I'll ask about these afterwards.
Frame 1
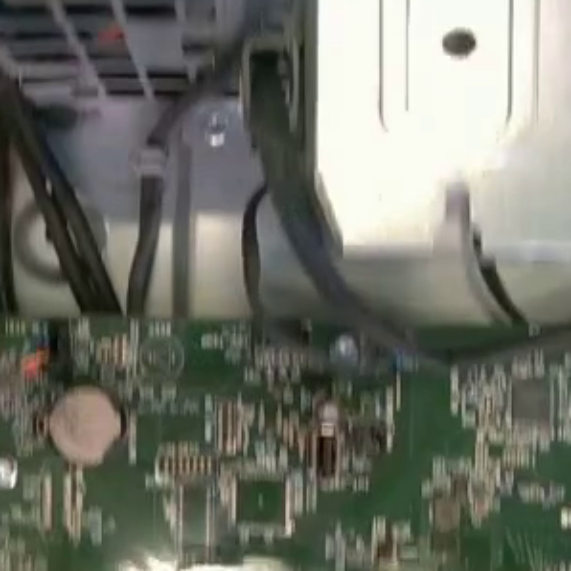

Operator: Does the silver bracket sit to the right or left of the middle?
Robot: right
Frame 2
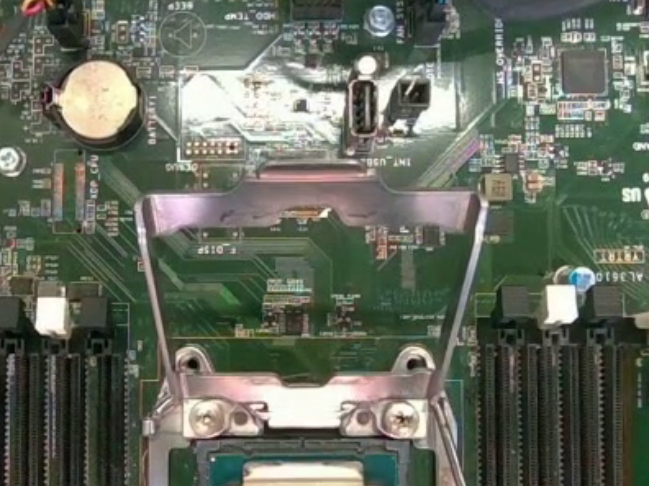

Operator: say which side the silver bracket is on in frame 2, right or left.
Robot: left
